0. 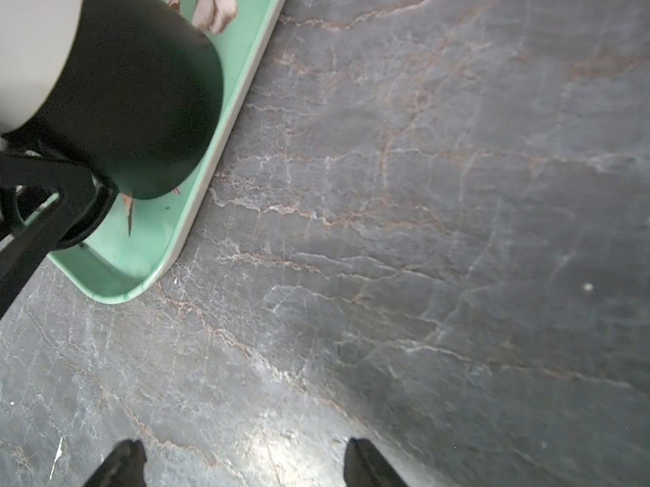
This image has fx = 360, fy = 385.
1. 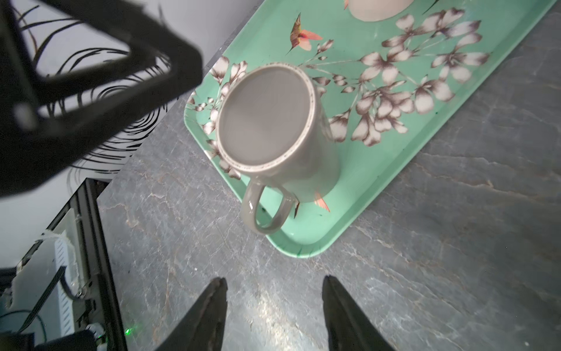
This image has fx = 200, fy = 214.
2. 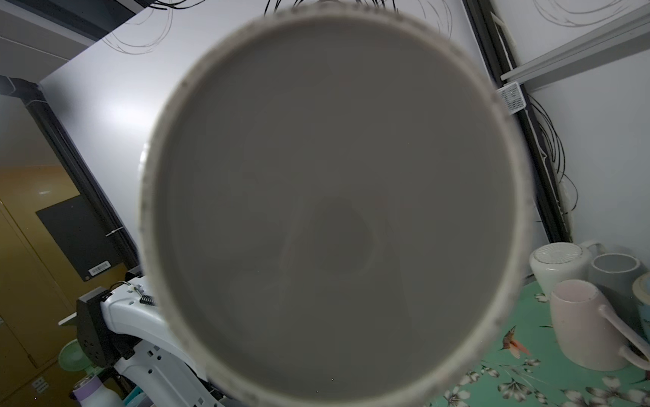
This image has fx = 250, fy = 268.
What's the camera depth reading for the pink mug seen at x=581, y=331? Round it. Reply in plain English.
36 centimetres.
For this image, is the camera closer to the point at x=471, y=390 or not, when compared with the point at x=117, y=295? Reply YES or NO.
NO
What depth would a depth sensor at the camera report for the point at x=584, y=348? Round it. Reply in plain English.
The camera is 36 centimetres from the point at x=584, y=348.
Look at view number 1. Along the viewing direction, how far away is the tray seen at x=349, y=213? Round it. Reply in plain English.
Somewhere near 19 centimetres.
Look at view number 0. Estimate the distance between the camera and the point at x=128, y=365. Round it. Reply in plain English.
Somewhere near 17 centimetres.
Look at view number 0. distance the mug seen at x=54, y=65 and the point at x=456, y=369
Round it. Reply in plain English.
Somewhere around 16 centimetres.
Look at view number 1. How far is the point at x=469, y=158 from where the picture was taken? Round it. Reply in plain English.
17 centimetres.
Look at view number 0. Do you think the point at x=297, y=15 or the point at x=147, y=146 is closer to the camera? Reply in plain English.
That would be the point at x=147, y=146.
